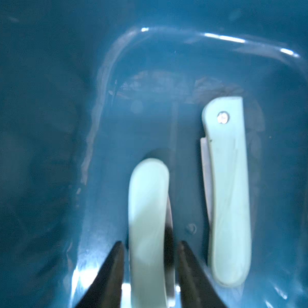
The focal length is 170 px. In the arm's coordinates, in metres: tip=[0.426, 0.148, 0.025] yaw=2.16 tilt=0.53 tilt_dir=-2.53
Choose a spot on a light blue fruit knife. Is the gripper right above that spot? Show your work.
Light blue fruit knife: pixel (148, 208)
Spot straight below the gripper: (150, 252)
Error right in the picture ≈ 0.000 m
Error up in the picture ≈ 0.023 m
Picture right, in the arm's axes = (cos(yaw), sin(yaw)) = (cos(2.16), sin(2.16)) = (-0.556, 0.831)
Picture up, in the arm's axes = (-sin(yaw), cos(yaw)) = (-0.831, -0.556)
Move = error right × picture right + error up × picture up = 0.000 × (-0.556, 0.831) + 0.023 × (-0.831, -0.556) = (-0.019, -0.013) m
Goal = tip + move = (0.426, 0.148) + (-0.019, -0.013) = (0.407, 0.135) m
Length of the move = √((-0.019)² + (-0.013)²) = 0.023 m
Lined up (within 0.02 m)? 0.023 ≥ 0.02, so no
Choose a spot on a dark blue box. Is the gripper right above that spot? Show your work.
Dark blue box: pixel (10, 133)
Spot straight below the gripper: (150, 252)
Error right in the picture ≈ -0.046 m
Error up in the picture ≈ 0.054 m
Picture right, in the arm's axes = (cos(yaw), sin(yaw)) = (cos(2.16), sin(2.16)) = (-0.556, 0.831)
Picture up, in the arm's axes = (-sin(yaw), cos(yaw)) = (-0.831, -0.556)
Move = error right × picture right + error up × picture up = -0.046 × (-0.556, 0.831) + 0.054 × (-0.831, -0.556) = (-0.019, -0.068) m
Goal = tip + move = (0.426, 0.148) + (-0.019, -0.068) = (0.407, 0.080) m
Length of the move = √((-0.019)² + (-0.068)²) = 0.071 m
Lined up (within 0.02 m)? 0.071 ≥ 0.02, so no
